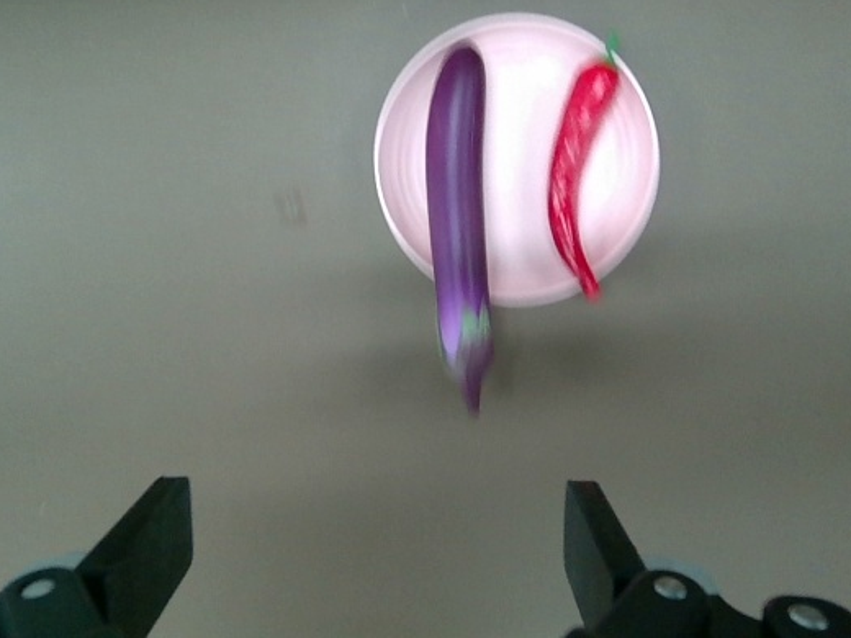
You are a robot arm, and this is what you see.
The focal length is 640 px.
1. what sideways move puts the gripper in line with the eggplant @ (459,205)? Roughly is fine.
right: 0.04 m
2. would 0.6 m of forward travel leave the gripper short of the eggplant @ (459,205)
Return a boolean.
false
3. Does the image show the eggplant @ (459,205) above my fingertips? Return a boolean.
true
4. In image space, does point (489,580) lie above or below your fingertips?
below
